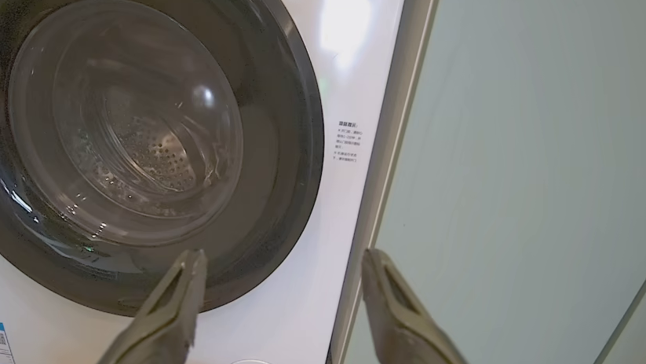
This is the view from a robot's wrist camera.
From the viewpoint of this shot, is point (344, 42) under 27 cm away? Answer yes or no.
no
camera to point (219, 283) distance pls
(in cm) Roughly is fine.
The depth is 50 cm.
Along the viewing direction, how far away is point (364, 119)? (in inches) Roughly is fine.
The camera is 19 in from point (364, 119).
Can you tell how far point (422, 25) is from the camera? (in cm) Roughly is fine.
The camera is 46 cm from point (422, 25).
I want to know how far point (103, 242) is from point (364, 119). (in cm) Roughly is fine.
My estimate is 38 cm.
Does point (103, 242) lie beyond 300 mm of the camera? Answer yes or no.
yes
